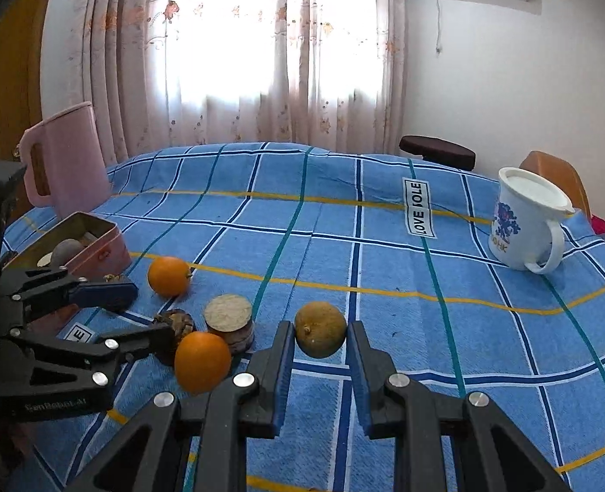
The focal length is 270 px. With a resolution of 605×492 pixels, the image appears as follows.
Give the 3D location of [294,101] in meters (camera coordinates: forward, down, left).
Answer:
(1.335, -0.807, 0.055)

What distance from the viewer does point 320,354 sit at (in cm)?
11.0

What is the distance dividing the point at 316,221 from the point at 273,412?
0.258 m

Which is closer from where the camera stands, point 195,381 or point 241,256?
point 195,381

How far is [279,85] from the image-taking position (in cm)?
122.4

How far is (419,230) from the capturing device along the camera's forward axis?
0.987ft

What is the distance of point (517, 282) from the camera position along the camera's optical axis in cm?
21.5

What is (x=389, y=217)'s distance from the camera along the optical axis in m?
0.320

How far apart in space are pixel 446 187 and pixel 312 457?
0.342 m

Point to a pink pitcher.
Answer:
[65, 160]

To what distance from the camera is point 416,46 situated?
1.752 m

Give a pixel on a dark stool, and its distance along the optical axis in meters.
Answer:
(436, 151), 1.662 meters

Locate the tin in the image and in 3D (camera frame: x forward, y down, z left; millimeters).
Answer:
[92, 247], at (204, -2, 208)

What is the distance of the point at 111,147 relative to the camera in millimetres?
804

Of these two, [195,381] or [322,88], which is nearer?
[195,381]

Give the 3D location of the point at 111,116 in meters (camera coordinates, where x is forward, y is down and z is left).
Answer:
(0.763, -0.518, 0.760)

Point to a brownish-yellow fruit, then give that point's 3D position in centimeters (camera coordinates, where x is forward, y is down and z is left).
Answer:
(319,329), at (10.8, 3.5, -0.7)

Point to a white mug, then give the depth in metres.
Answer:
(525, 225), 0.205 metres

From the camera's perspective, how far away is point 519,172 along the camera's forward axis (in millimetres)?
233

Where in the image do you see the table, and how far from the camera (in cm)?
(402,265), 24.2 cm

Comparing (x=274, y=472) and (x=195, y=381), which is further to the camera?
(x=195, y=381)

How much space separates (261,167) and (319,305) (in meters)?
0.309

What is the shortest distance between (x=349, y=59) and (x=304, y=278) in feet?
6.182
